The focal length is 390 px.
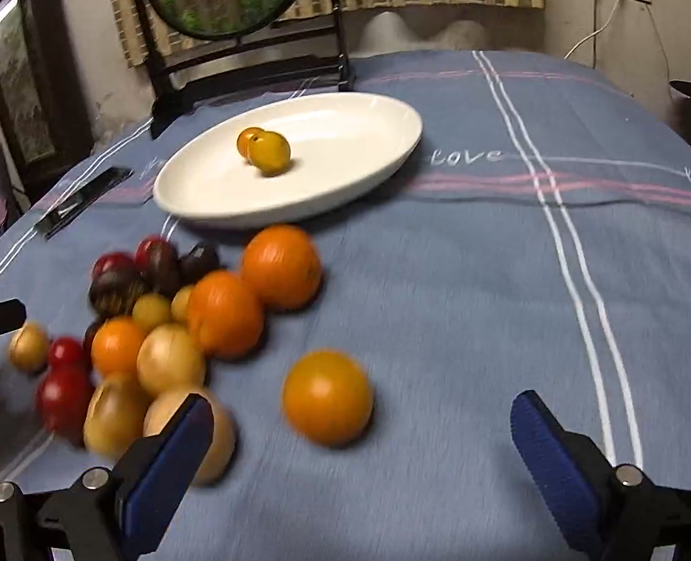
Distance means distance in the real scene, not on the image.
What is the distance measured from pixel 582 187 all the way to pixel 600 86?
1.117 ft

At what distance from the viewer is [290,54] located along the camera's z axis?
1126 mm

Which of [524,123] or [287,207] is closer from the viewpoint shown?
[287,207]

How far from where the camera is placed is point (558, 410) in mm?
143

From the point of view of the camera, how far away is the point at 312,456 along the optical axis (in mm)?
152

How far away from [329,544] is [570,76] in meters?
0.630

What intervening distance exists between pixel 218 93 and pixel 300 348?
0.576 meters

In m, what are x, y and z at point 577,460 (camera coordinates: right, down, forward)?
(0.052, 0.041, 0.069)

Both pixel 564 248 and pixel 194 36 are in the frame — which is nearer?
pixel 564 248

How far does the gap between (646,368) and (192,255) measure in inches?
10.77

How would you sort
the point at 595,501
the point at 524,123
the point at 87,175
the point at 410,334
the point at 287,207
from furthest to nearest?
the point at 87,175 → the point at 524,123 → the point at 287,207 → the point at 410,334 → the point at 595,501

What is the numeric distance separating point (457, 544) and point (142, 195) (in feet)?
1.407

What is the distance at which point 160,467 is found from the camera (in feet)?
0.245

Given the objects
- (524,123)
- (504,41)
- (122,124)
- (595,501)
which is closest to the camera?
(595,501)

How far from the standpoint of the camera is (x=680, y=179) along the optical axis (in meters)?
0.239

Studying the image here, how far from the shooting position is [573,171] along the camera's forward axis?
10.59 inches

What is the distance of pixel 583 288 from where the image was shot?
189 mm

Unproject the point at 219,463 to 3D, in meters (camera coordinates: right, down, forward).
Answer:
(-0.053, 0.076, 0.143)

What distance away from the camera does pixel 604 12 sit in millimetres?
763

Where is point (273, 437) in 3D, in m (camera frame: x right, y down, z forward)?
(-0.033, 0.070, 0.161)

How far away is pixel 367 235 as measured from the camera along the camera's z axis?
25.7cm

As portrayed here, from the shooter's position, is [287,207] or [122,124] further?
[122,124]

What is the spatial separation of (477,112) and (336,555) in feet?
1.388
